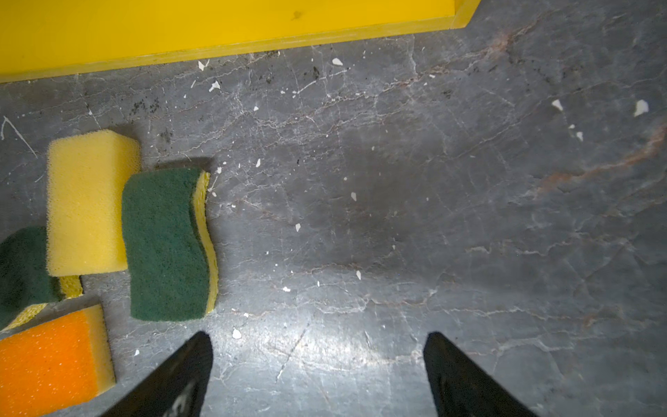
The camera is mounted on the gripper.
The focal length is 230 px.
Query: Could you work out how far sideways the hand needs to shift to line up with the green sponge at (172,264)?
Result: 0.110m to the left
Query: How far should the hand move laterally to line up with the yellow sponge at (93,161)?
Result: 0.188m to the left
Query: how far forward along the tool axis is the green sponge at (172,264) relative to the finger tips
Result: 0.082m
Query: What distance separates the yellow sponge at (93,161) from the camera?
Result: 0.199m
